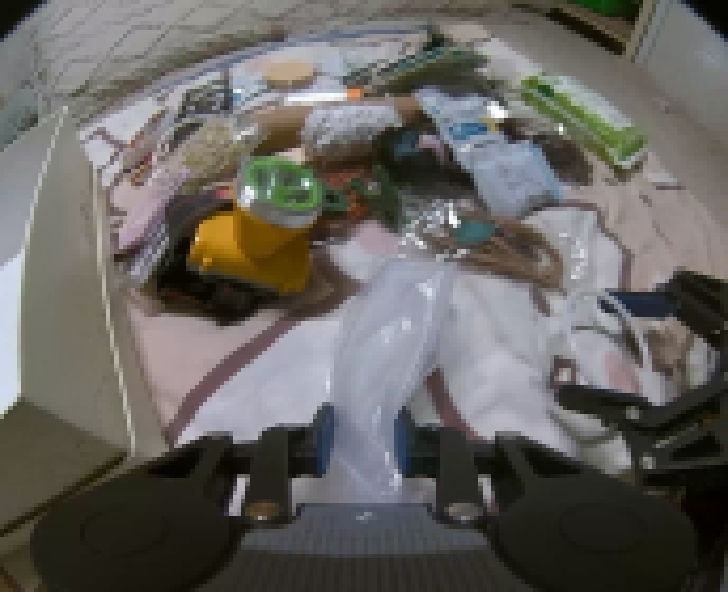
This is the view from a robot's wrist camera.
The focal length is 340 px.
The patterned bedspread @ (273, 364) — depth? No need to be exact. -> 19 centimeters, roughly.
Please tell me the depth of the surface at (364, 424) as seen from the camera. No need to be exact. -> Depth: 14 centimeters.
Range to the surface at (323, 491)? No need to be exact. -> The depth is 15 centimeters.
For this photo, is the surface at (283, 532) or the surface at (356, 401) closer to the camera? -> Going with the surface at (283, 532).
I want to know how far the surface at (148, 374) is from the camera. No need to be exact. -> 19 centimeters or so.
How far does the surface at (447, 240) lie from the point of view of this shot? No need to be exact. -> The surface at (447, 240) sits about 23 centimeters away.
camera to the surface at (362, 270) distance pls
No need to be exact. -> I'd say 22 centimeters.
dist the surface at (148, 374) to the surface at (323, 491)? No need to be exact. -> About 13 centimeters.
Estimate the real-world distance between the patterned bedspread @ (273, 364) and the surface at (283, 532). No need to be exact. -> Approximately 14 centimeters.
